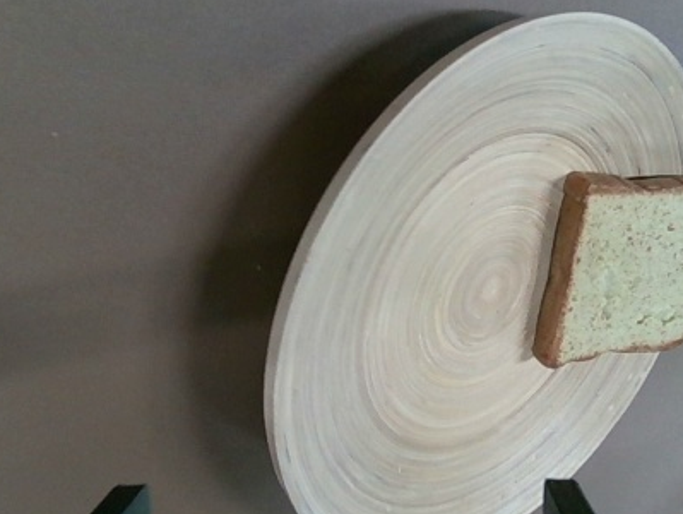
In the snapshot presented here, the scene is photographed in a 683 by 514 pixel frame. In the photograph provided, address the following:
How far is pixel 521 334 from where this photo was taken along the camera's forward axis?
388 millimetres

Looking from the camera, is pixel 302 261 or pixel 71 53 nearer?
pixel 71 53

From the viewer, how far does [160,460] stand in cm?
29.5

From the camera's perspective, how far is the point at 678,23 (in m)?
0.38

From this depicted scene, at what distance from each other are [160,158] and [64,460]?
12.6cm

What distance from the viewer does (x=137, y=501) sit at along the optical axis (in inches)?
5.87

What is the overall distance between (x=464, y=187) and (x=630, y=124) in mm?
113

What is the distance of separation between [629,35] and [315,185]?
0.16 meters

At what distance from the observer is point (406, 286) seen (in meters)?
0.31

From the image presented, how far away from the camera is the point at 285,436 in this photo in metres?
0.27

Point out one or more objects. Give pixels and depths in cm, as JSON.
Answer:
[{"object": "plate", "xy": [439, 340], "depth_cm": 34.5}]

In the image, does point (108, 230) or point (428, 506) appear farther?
point (428, 506)

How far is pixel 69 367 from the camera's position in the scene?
0.26 m

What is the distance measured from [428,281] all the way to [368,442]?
8.5cm

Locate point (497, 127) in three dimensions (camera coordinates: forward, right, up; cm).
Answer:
(30.0, 7.2, 6.0)

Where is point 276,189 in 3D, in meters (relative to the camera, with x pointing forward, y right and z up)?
(0.274, -0.026, 0.028)

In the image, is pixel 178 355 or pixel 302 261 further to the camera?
pixel 178 355

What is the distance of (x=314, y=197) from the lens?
28.8 centimetres
